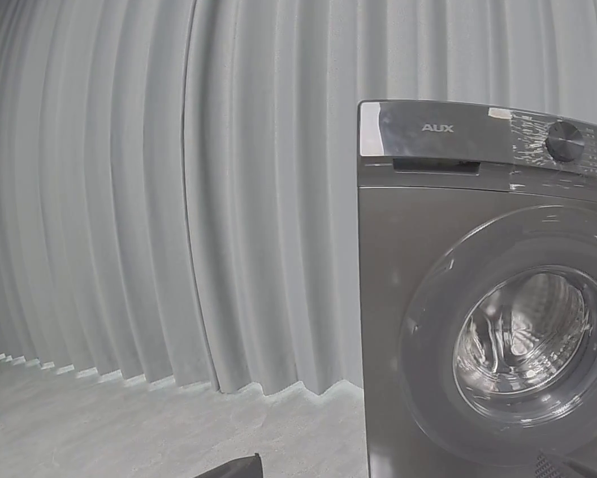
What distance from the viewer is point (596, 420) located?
26.9cm

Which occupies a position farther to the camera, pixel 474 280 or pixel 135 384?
pixel 135 384

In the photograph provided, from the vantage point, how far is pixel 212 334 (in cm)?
106.8

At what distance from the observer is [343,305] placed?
989 millimetres

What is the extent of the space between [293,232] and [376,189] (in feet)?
1.958

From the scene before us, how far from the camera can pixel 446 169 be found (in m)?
0.371

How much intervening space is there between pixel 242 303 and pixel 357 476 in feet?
2.276

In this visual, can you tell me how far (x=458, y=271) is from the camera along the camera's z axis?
353mm

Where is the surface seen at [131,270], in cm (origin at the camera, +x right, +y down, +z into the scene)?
(-67.8, 9.5, 117.5)

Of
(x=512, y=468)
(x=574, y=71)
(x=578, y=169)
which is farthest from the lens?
(x=574, y=71)

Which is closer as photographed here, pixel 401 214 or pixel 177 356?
pixel 401 214

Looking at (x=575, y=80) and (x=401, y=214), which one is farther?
(x=575, y=80)

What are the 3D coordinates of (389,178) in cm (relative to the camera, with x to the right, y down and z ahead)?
(12.0, -8.7, 39.9)

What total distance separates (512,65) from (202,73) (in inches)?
40.40

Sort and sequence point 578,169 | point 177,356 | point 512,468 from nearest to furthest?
point 578,169 < point 512,468 < point 177,356

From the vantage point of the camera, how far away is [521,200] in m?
0.337

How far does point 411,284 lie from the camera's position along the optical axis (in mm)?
402

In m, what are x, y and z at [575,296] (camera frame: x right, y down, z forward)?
(0.437, 0.071, 0.329)

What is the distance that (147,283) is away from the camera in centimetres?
118.5

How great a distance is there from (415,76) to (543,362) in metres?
0.870

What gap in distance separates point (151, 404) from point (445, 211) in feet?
4.232

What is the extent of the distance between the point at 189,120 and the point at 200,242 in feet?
1.340

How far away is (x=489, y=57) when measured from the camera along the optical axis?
0.744m
